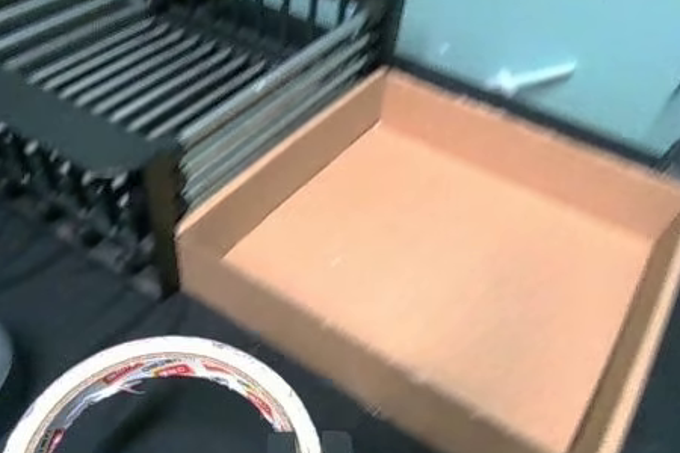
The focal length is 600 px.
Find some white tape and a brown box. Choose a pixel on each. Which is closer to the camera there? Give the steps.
White tape: pixel (118, 370), depth ≈ 18.4 cm
Brown box: pixel (467, 265), depth ≈ 31.9 cm
Compare the depths: 18.4 < 31.9
Closer to the camera: white tape
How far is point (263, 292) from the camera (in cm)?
25.8
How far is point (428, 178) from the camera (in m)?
0.370
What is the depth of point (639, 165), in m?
0.395
